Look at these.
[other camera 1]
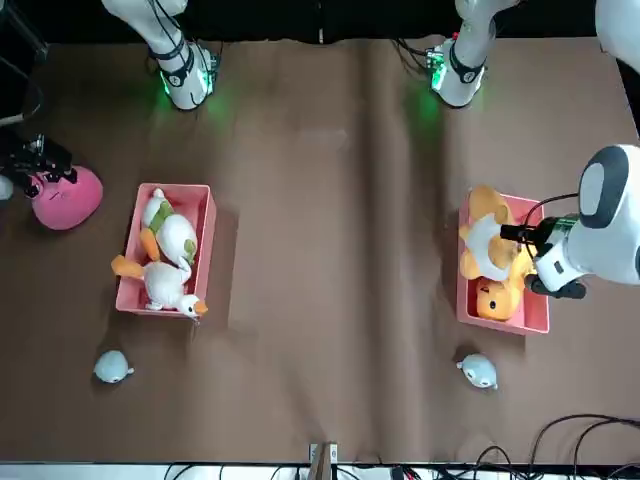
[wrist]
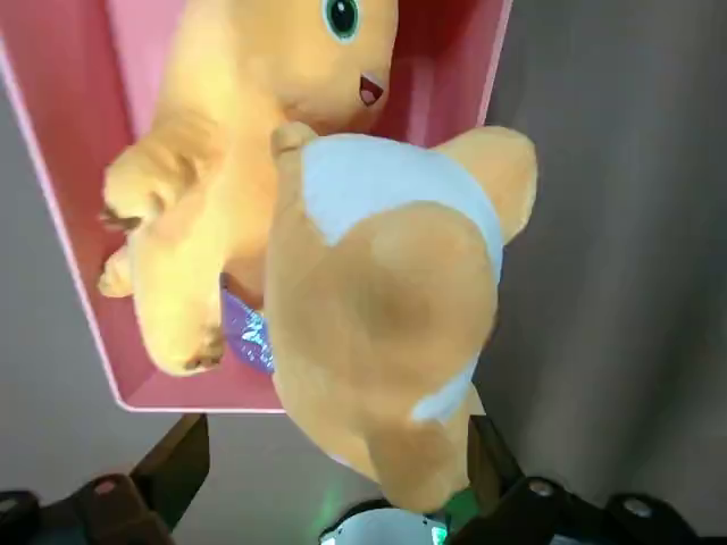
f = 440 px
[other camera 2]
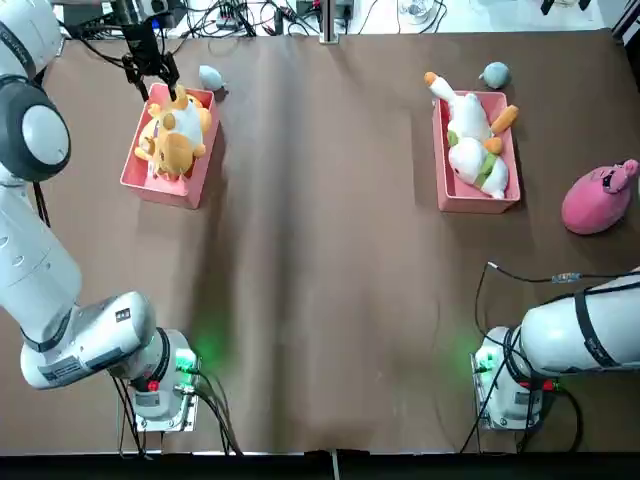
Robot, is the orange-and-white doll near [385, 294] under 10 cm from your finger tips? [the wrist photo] yep
